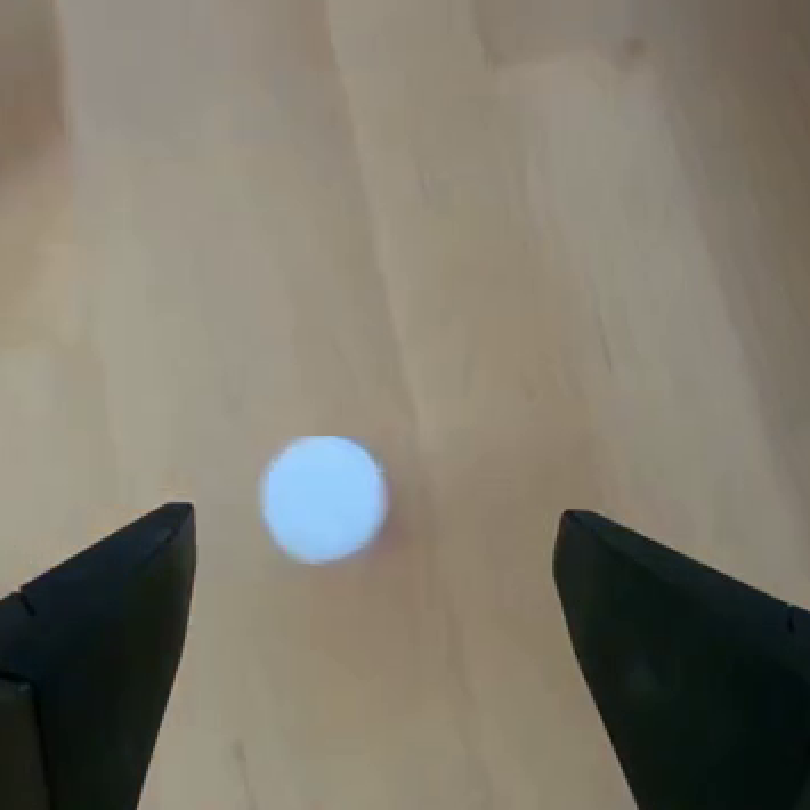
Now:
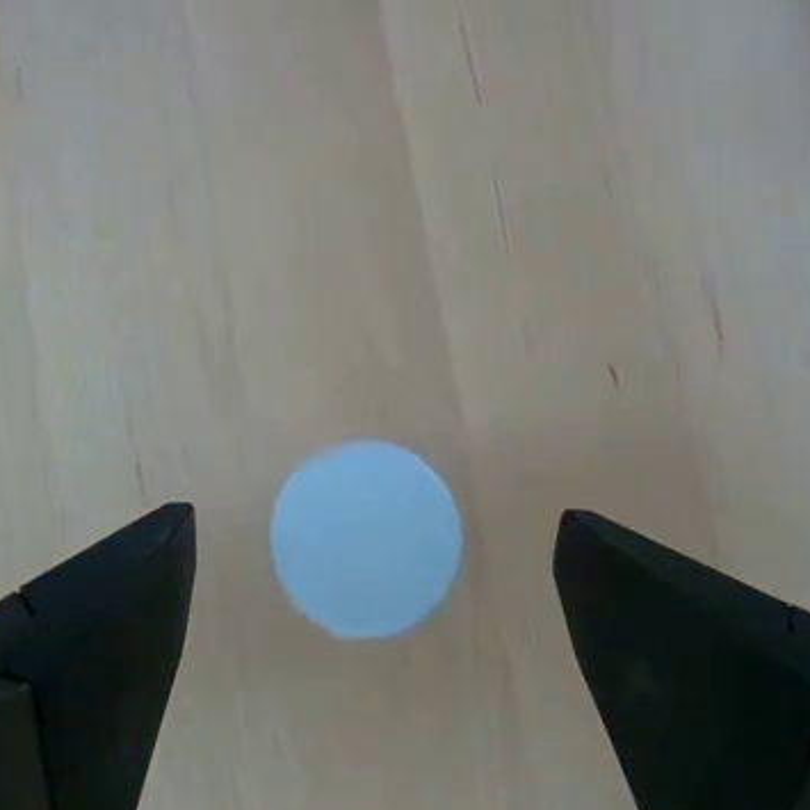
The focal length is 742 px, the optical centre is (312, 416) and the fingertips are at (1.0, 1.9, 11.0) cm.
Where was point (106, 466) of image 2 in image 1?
[148, 475]
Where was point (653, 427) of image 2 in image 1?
[562, 430]
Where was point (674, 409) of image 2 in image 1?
[577, 416]
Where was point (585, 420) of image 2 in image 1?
[510, 427]
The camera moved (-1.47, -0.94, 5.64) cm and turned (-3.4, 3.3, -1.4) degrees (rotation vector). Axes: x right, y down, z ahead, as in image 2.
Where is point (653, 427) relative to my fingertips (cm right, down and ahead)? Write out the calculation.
Same point in image 1: (562, 430)
Lens distortion: small
Without the rotation = (562, 430) rotated by (3.4, -3.3, 1.4) degrees = (515, 392)
Disparity in x = 515 − 653 = -138 px
Pixels from centre = 515 − 312 = 203 px
Depth = (focal length × move right − pixels from centre × move ahead) / disparity = (742 × (-1.47) − 203 × 5.64) / (-138) = (-1090.74 − 1144.92) / (-138) = -2235.66 / (-138) = 16.2 cm
Right of the camera = (x − centre x) × depth / focal length = (653 − 312) × 16.2 / 742 = 7.4 cm
Down from the camera = (y − centre y) × depth / focal length = (427 − 416) × 16.2 / 742 = 0.2 cm
Offset = (right, down, depth) − fingertips = (7.4, 0.2, 16.2) − (1.0, 1.9, 11.0) = (6.4, -1.7, 5.2) cm
Between the fingers? no
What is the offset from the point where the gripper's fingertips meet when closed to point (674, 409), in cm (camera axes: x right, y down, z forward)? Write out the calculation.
Same point in image 1: (577, 416)
Lens distortion: small
Without the rotation = (577, 416) rotated by (3.4, -3.3, 1.4) degrees = (531, 378)
Disparity in x = 531 − 674 = -143 px
Pixels from centre = 531 − 312 = 219 px
Depth = (focal length × move right − pixels from centre × move ahead) / disparity = (742 × (-1.47) − 219 × 5.64) / (-143) = (-1090.74 − 1235.16) / (-143) = -2325.9 / (-143) = 16.3 cm
Right of the camera = (x − centre x) × depth / focal length = (674 − 312) × 16.3 / 742 = 8.0 cm
Down from the camera = (y − centre y) × depth / focal length = (409 − 416) × 16.3 / 742 = -0.2 cm
Offset = (right, down, depth) − fingertips = (8.0, -0.2, 16.3) − (1.0, 1.9, 11.0) = (7.0, -2.1, 5.3) cm
Between the fingers? no
